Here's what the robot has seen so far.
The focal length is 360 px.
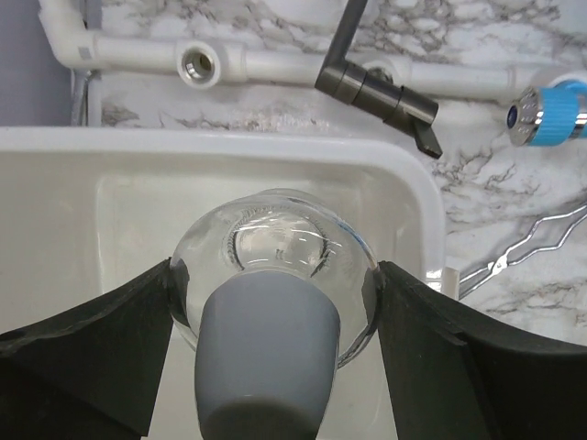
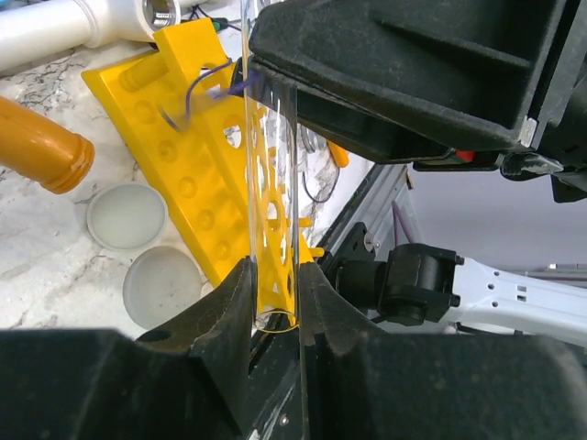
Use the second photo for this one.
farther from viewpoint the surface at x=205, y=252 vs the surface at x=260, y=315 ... the surface at x=205, y=252
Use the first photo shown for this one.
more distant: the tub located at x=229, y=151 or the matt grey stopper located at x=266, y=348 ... the tub
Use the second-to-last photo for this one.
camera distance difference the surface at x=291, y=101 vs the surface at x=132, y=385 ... 24.8 centimeters
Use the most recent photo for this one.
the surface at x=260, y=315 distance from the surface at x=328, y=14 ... 9.7 centimeters
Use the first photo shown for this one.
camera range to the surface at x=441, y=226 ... 18.5 centimeters
